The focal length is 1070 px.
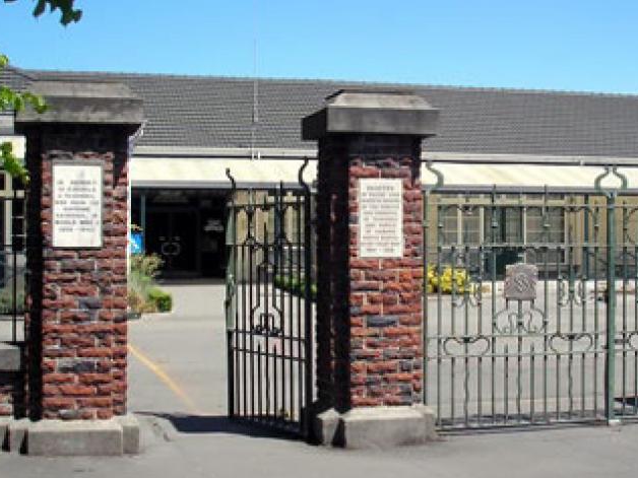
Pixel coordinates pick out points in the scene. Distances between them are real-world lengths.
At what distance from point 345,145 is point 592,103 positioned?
37776 millimetres

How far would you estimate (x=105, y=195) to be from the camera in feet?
27.1

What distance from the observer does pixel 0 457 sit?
8128mm

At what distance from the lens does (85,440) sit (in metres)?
8.14

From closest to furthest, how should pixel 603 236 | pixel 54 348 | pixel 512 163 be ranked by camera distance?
pixel 54 348, pixel 603 236, pixel 512 163

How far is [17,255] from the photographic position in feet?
28.9

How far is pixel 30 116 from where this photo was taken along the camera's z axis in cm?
812

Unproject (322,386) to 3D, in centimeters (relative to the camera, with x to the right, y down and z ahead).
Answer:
(3, 121, 879)

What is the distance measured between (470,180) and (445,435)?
82.8 ft

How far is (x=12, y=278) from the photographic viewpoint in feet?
28.5

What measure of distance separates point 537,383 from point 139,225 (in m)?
22.6

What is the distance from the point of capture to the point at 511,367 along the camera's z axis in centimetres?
1472

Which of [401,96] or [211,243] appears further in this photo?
[211,243]

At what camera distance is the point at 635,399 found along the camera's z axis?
396 inches

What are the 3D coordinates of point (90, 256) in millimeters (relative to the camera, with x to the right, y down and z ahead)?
(-1726, 131, 8243)

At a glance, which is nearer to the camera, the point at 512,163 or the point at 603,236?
the point at 603,236

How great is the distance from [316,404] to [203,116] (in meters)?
30.6

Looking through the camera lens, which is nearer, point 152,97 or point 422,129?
point 422,129

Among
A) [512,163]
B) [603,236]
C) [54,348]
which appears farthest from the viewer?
[512,163]

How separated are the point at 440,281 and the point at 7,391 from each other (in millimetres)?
3466

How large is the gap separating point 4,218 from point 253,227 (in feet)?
6.96

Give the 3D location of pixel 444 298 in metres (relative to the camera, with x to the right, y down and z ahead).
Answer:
(2.77, 1.33, 23.58)

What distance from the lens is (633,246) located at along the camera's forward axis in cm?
947
